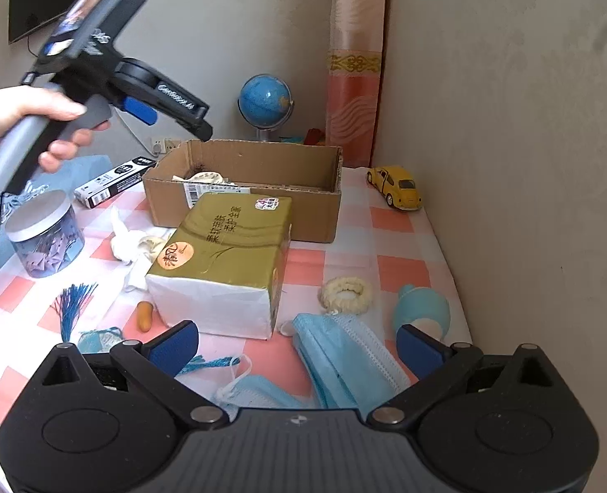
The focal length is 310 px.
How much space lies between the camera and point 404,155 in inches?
22.20

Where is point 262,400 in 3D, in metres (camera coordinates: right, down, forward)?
(-0.026, 0.100, 0.182)

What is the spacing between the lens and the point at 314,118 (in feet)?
4.10

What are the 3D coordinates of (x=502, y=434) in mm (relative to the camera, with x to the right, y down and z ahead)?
(39, 36, 43)

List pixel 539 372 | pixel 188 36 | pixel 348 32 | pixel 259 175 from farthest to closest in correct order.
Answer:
pixel 188 36 > pixel 348 32 > pixel 259 175 > pixel 539 372

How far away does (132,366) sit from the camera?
70 millimetres

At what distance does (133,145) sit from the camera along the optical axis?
1.35m

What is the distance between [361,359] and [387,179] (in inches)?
12.07

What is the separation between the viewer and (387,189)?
43.0 centimetres

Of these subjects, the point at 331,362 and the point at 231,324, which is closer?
the point at 331,362

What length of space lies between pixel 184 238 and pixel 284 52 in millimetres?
1157

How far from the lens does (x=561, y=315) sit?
13.8 centimetres

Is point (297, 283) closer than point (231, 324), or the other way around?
point (231, 324)

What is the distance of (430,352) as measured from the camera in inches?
3.90

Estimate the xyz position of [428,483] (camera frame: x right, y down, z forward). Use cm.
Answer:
(2.0, 3.8, 3.6)

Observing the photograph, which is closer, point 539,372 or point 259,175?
point 539,372

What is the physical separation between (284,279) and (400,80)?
0.55 metres

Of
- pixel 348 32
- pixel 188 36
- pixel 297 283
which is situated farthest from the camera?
pixel 188 36

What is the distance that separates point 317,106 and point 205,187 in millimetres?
1061

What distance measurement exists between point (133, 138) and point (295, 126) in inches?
32.67

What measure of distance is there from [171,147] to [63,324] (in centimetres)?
132.6

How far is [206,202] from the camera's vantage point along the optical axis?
0.29m

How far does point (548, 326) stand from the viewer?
0.15 metres
